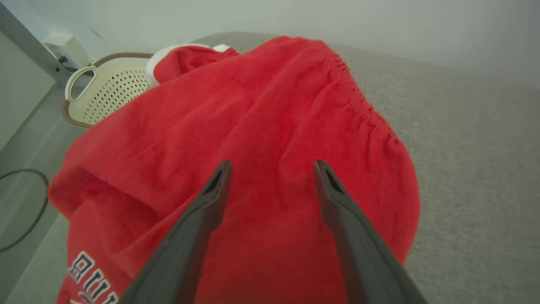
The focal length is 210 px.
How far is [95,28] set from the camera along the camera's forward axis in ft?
1.443

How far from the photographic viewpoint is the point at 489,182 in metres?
0.141

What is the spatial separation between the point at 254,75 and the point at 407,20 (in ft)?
0.934

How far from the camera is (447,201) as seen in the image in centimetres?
13.2

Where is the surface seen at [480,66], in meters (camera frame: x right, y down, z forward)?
(0.342, -0.126, 0.312)

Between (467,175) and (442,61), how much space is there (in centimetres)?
27.8

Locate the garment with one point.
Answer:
[262, 105]

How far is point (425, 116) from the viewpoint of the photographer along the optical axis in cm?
17.5

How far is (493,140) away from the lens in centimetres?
16.3

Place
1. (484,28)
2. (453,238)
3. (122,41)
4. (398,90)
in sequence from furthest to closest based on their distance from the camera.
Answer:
(122,41) → (484,28) → (398,90) → (453,238)

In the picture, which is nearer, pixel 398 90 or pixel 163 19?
pixel 398 90

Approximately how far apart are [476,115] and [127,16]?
0.568 metres

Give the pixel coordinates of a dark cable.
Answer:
(45, 197)

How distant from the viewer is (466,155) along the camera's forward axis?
15.3cm

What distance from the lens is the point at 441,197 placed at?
0.134m

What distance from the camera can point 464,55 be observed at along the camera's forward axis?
307 mm

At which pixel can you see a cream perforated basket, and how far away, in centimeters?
[114, 88], 53.7 centimeters

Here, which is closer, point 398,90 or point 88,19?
point 398,90

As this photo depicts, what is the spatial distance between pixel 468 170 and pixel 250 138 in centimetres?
16.1

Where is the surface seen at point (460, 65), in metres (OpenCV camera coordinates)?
(0.312, -0.130, 0.320)
